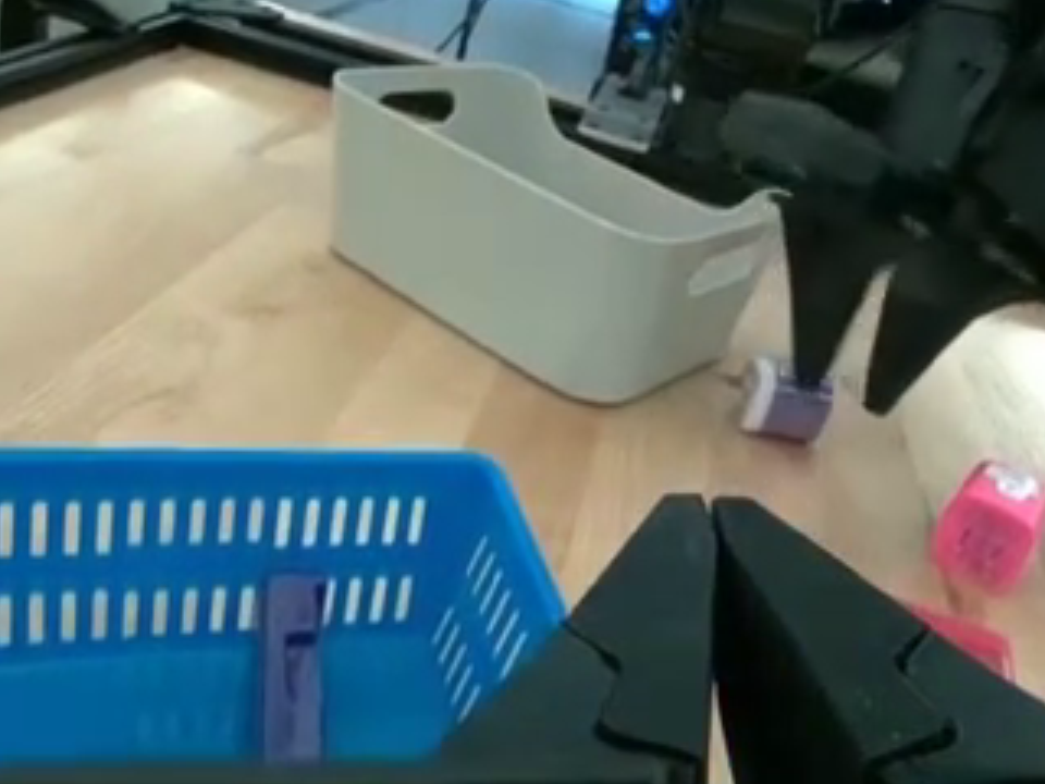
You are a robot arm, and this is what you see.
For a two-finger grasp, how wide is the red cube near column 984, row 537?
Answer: 3.4 cm
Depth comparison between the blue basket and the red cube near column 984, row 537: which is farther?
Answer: the red cube
